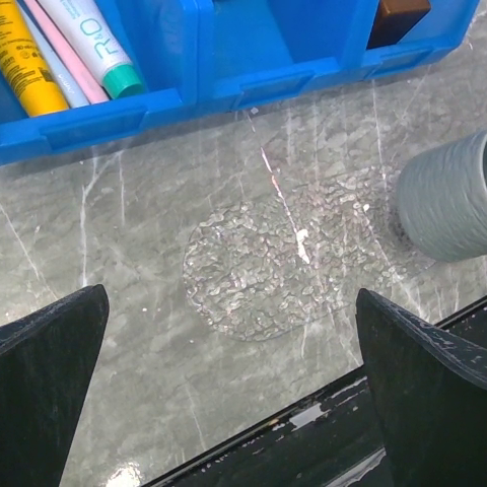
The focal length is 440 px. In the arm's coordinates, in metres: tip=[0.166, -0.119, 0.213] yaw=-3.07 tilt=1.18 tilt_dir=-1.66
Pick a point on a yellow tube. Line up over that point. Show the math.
Yellow tube: pixel (11, 53)
Where the gripper would land: (140, 333)
Error right in the picture: about -0.113 m
Error up in the picture: about 0.193 m
Picture right, in the arm's axes = (cos(yaw), sin(yaw)) = (cos(-3.07), sin(-3.07)) = (-0.997, -0.072)
Picture up, in the arm's axes = (-sin(yaw), cos(yaw)) = (0.072, -0.997)
Move = error right * picture right + error up * picture up = -0.113 * (-0.997, -0.072) + 0.193 * (0.072, -0.997) = (0.127, -0.184) m
New position = tip + move = (0.166, -0.119) + (0.127, -0.184) = (0.293, -0.303) m
Distance to move = sqrt(0.127^2 + (-0.184)^2) = 0.224 m
Lined up before moving (within 0.02 m)? 0.224 >= 0.02, so no
